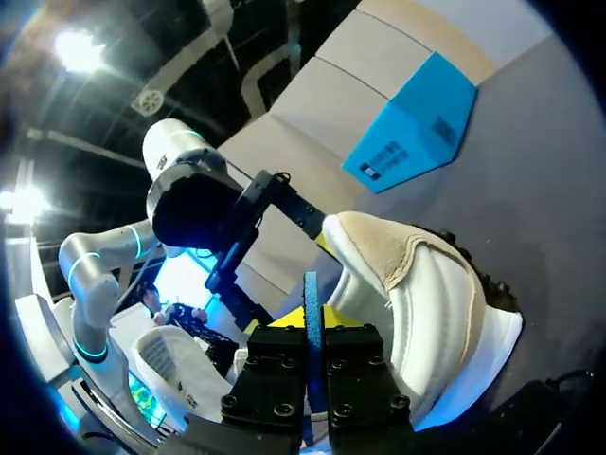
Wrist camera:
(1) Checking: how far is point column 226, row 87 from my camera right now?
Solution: 3447 mm.
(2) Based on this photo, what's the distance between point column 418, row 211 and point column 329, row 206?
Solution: 1386 mm.
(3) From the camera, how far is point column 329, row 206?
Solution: 1653 mm.
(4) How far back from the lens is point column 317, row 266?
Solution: 703 mm.
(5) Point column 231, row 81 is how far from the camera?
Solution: 3359 mm.
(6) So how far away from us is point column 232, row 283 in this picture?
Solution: 180 mm.
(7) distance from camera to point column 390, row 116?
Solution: 274 mm.
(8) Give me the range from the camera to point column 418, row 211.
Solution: 281 mm.
